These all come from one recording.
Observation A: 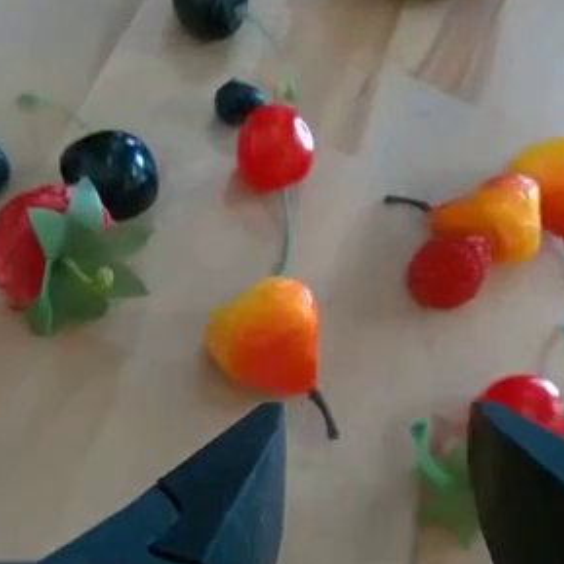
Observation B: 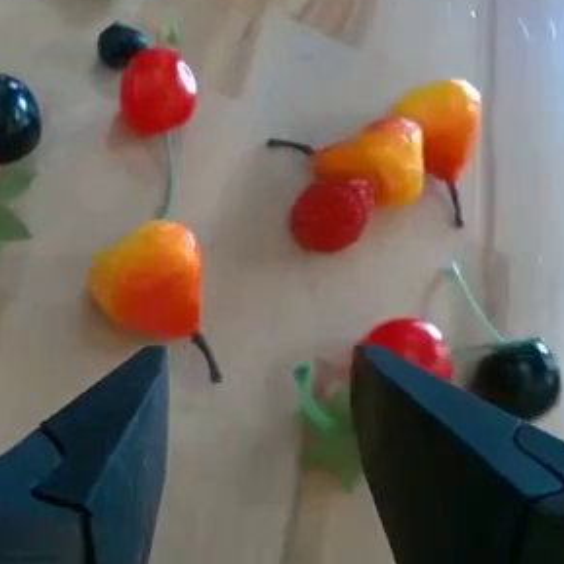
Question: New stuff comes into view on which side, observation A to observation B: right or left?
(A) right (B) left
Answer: (A) right

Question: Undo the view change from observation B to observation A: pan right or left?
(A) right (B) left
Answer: (A) right

